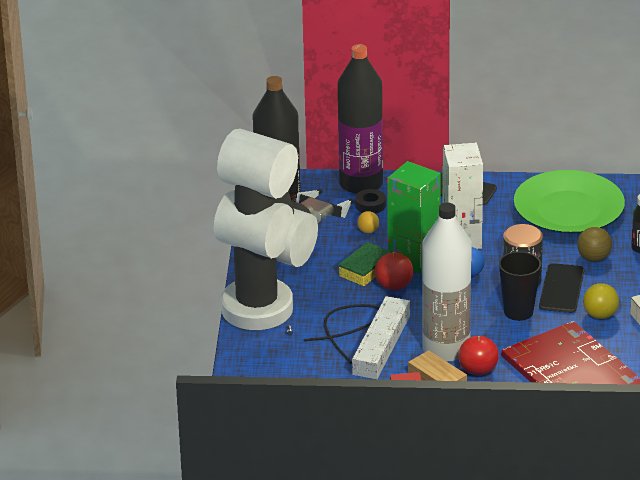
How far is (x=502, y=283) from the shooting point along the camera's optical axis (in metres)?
5.238

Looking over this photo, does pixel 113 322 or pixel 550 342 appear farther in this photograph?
pixel 113 322

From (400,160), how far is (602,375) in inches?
76.41

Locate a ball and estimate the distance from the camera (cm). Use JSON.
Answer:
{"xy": [601, 301], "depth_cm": 522.7}

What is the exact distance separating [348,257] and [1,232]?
4.823 feet

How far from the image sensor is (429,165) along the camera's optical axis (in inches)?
274.50

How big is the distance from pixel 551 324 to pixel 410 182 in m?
0.375

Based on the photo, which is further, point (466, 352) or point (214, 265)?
point (214, 265)

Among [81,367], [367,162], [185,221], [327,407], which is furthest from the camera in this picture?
[185,221]

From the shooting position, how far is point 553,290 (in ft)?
17.499

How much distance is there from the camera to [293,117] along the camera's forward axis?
5.422 metres

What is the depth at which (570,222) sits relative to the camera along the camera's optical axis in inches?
217.53

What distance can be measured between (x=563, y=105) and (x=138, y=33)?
1185 mm

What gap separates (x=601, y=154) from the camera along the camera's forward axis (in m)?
7.082

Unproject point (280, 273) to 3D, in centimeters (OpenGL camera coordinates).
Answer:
(-7.6, -6.4, -541.1)

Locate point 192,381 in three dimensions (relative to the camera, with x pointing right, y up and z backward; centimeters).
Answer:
(-21.0, -23.3, -464.8)

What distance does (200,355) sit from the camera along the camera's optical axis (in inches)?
253.21

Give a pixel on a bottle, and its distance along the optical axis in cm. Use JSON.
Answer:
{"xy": [360, 124], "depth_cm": 553.6}

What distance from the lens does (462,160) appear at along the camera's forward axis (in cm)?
536.4
